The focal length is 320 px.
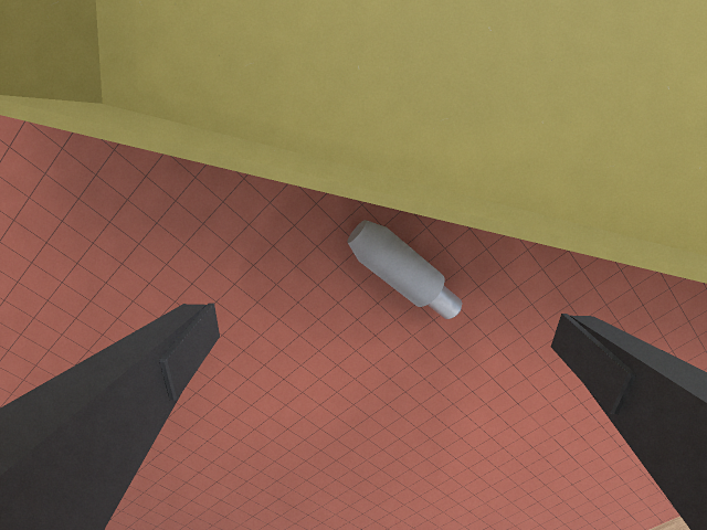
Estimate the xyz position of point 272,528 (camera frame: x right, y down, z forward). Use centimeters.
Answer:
(-4.8, 15.4, 18.5)

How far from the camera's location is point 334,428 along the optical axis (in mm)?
153

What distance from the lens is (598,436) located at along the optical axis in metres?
0.162

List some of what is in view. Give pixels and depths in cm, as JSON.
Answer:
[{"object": "plug", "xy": [402, 268], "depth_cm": 10.3}]

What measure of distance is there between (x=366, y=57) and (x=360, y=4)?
0.012 meters

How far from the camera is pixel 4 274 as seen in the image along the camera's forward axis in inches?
4.51

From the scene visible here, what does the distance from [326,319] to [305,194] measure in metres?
0.050

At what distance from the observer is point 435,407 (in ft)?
0.491

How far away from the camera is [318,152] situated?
3.88 inches

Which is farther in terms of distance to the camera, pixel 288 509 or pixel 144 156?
pixel 288 509

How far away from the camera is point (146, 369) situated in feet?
0.217

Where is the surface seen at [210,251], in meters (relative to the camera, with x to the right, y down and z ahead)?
(-0.051, -0.005, 0.114)

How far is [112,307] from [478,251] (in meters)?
0.141

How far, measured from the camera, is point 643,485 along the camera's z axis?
18.1 cm

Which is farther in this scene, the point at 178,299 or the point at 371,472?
the point at 371,472

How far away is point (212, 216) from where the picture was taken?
0.109 m

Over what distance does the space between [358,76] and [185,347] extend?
0.284ft

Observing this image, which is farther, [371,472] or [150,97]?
[371,472]
